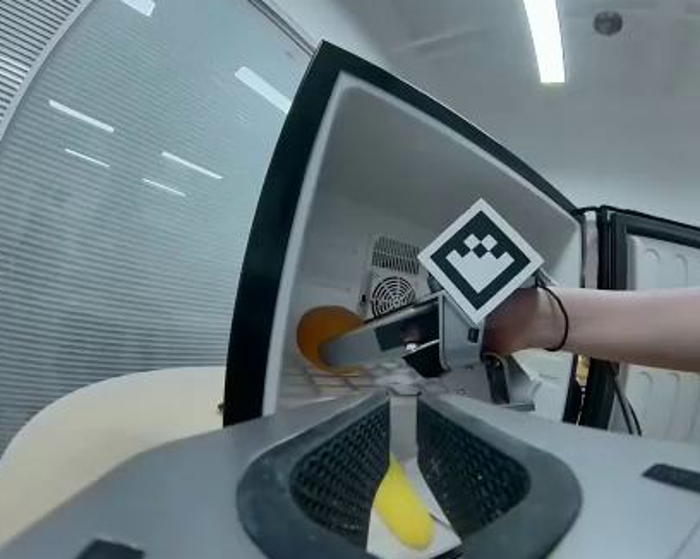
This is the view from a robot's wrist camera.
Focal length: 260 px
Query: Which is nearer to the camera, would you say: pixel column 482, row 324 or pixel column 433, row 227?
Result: Pixel column 482, row 324
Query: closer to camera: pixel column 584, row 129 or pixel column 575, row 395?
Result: Pixel column 575, row 395
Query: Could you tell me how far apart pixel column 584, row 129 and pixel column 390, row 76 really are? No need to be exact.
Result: 111 in
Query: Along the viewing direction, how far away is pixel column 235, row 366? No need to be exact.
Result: 5 in
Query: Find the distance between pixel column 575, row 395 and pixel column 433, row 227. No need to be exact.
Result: 13 in
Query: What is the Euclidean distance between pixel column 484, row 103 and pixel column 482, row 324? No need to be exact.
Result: 121 in
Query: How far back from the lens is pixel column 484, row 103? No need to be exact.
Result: 85 in
